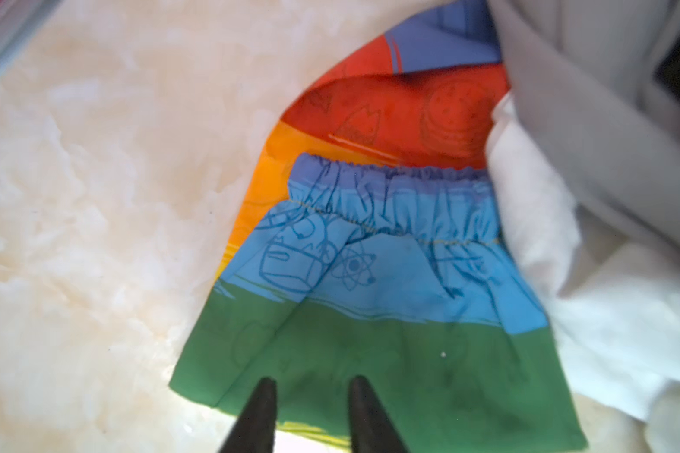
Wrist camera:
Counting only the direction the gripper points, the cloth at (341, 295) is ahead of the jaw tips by 3 cm.
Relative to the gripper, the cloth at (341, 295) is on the right.
